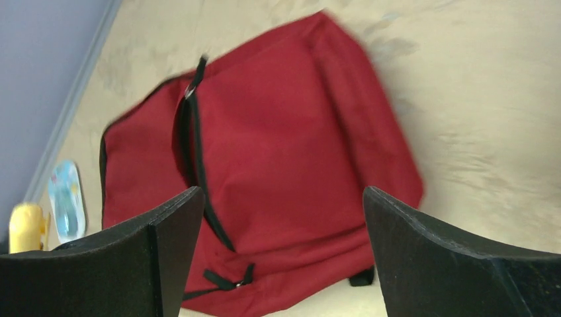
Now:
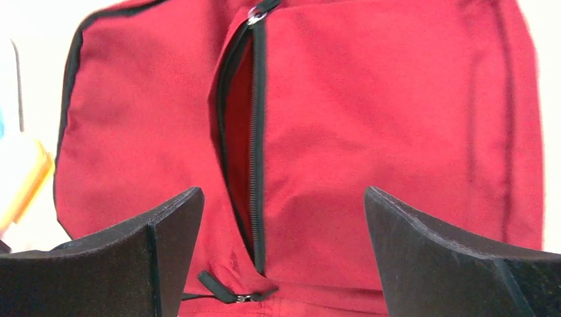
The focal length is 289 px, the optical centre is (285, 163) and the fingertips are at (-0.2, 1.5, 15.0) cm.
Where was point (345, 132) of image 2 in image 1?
[251, 136]
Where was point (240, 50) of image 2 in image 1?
[187, 116]
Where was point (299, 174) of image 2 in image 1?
[227, 171]
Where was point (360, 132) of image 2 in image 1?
[260, 133]
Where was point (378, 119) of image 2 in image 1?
[269, 122]
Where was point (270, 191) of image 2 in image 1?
[212, 187]
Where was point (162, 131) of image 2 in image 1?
[159, 185]
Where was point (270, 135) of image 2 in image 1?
[206, 153]
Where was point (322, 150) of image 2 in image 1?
[237, 151]
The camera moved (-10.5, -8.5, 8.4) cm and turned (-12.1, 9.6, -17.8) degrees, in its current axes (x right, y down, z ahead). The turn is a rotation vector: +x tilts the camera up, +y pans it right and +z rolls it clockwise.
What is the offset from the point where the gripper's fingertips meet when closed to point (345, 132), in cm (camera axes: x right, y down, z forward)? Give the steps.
Match in image 1: (251, 136)
Lens distortion: small
Corrected for the turn = (251, 136) rotated by (12.1, -9.6, 17.8) degrees = (219, 53)
Parallax in x = 219 - 345 = -126 px
Pixels from centre = 219 - 285 = -66 px
Depth = (focal length × move right - pixels from centre × move ahead) / parallax = (289 × (-10.5) - (-66) × 8.4) / (-126) = (-3034.5 - (-554.4)) / (-126) = -2480.1 / (-126) = 19.7 cm
Right of the camera = (x - centre x) × depth / focal length = (345 - 285) × 19.7 / 289 = 4.1 cm
Down from the camera = (y - centre y) × depth / focal length = (132 - 163) × 19.7 / 289 = -2.1 cm
Offset = (right, down, depth) - fingertips = (4.1, -2.1, 19.7) - (-0.2, 1.5, 15.0) = (4.3, -3.6, 4.7) cm
If I closed now, would that point be between the fingertips? no
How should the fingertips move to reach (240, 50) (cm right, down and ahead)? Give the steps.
Match in image 1: (187, 116)
Lens distortion: small
Corrected for the turn = (187, 116) rotated by (12.1, -9.6, 17.8) degrees = (153, 4)
Parallax in x = 153 - 240 = -87 px
Pixels from centre = 153 - 285 = -132 px
Depth = (focal length × move right - pixels from centre × move ahead) / parallax = (289 × (-10.5) - (-132) × 8.4) / (-87) = (-3034.5 - (-1108.8)) / (-87) = -1925.7 / (-87) = 22.1 cm
Right of the camera = (x - centre x) × depth / focal length = (240 - 285) × 22.1 / 289 = -3.4 cm
Down from the camera = (y - centre y) × depth / focal length = (50 - 163) × 22.1 / 289 = -8.6 cm
Offset = (right, down, depth) - fingertips = (-3.4, -8.6, 22.1) - (-0.2, 1.5, 15.0) = (-3.2, -10.1, 7.1) cm
If I closed now, would that point be between the fingertips? no
